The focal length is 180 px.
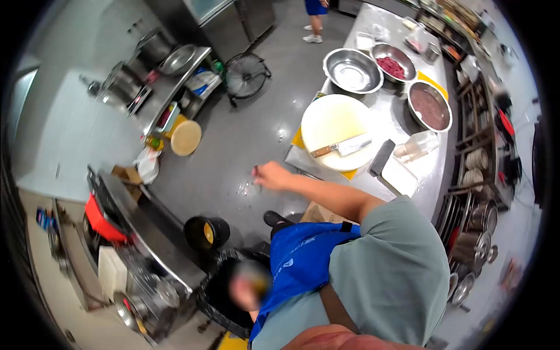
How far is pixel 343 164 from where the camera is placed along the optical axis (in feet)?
2.408

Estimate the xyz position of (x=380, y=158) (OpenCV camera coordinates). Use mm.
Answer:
(503, -26, 727)

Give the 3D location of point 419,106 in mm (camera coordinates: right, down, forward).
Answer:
(812, -320, 702)

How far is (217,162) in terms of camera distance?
1.683m

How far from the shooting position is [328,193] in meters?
0.415

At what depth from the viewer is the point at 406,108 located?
0.775 meters

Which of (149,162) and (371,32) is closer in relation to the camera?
(371,32)

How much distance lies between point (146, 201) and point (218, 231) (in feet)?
2.943

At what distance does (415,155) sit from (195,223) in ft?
5.422

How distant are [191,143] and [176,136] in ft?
0.615

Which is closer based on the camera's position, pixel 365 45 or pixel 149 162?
pixel 365 45

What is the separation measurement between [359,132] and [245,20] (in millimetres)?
1840

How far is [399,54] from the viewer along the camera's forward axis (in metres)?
0.721

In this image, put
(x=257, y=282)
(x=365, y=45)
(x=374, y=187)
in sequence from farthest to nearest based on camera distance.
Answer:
(x=365, y=45) → (x=374, y=187) → (x=257, y=282)

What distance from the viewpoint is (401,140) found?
72.7 centimetres

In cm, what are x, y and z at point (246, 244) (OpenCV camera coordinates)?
(-23.7, 72.6, 150.0)

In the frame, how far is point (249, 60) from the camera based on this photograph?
1.531m

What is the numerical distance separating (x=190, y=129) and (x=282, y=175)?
1.357m

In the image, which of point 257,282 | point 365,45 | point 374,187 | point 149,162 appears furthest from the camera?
point 149,162

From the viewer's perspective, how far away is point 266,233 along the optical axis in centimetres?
149.2

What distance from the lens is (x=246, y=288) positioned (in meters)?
0.535

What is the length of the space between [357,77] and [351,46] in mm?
219

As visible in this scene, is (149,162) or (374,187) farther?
(149,162)
